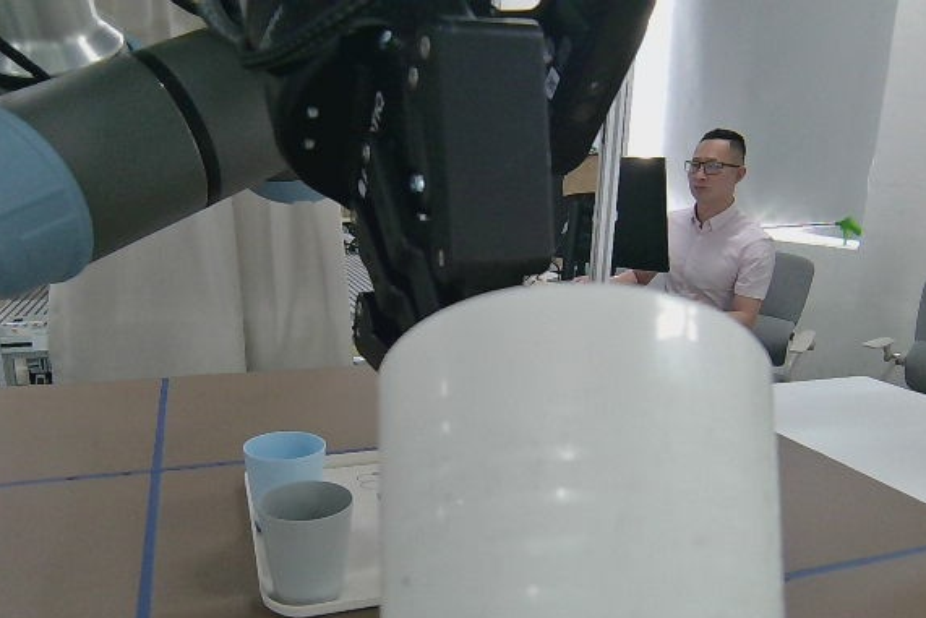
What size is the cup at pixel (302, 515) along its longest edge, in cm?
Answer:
It comes to about 10.0 centimeters.
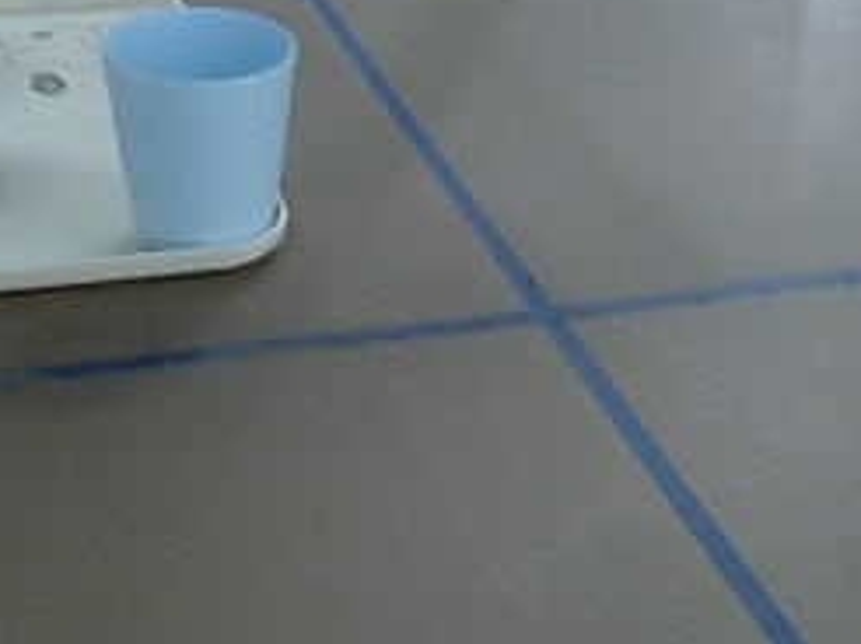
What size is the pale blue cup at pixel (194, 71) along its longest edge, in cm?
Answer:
It comes to about 9.8 centimeters.
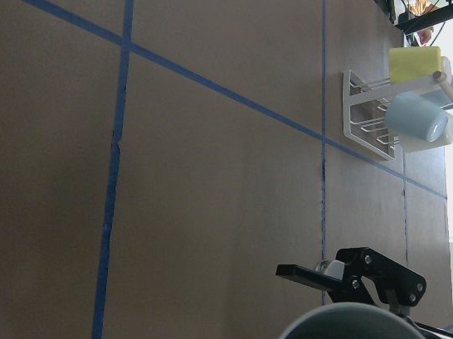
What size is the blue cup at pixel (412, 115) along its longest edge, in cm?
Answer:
It comes to about 10.5 centimeters.
